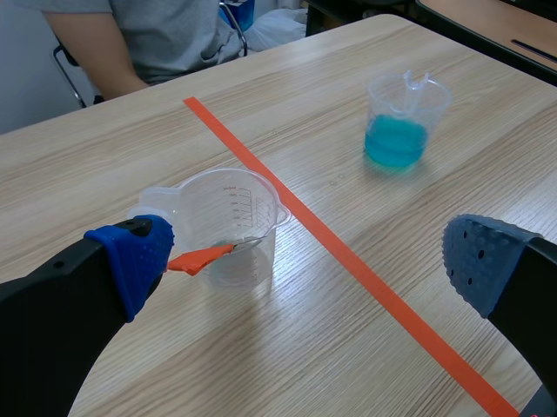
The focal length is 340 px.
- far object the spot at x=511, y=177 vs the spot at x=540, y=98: spot at x=540, y=98
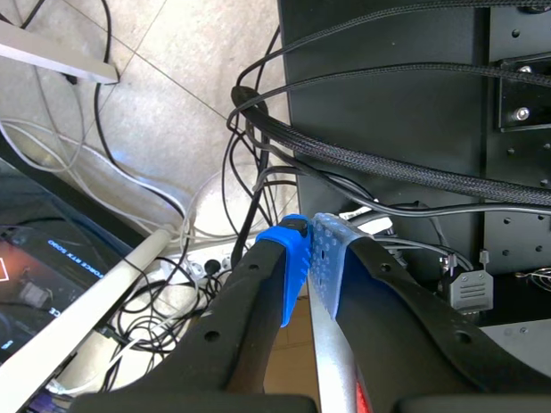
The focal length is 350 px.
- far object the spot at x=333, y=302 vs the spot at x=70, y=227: spot at x=70, y=227
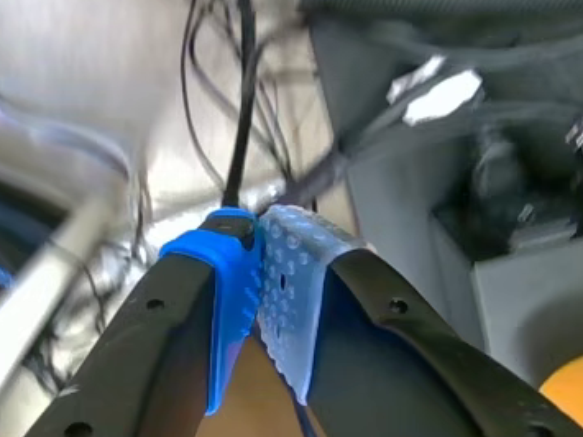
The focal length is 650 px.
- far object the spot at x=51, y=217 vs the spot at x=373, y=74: spot at x=51, y=217
